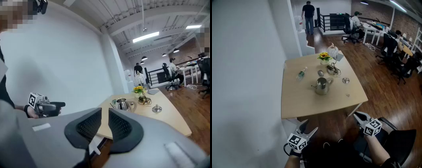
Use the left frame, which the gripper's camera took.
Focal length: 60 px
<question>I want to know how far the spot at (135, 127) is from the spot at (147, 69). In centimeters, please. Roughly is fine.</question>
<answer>553 centimeters</answer>
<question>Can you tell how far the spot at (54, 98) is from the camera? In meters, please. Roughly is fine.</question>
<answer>0.50 meters</answer>
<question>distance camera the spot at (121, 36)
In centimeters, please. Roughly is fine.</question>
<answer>227 centimeters</answer>
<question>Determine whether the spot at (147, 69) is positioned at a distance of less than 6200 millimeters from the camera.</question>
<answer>yes</answer>
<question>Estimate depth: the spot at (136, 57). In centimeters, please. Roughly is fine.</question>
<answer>464 centimeters</answer>
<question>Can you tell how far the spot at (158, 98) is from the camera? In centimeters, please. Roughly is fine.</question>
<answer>60 centimeters</answer>
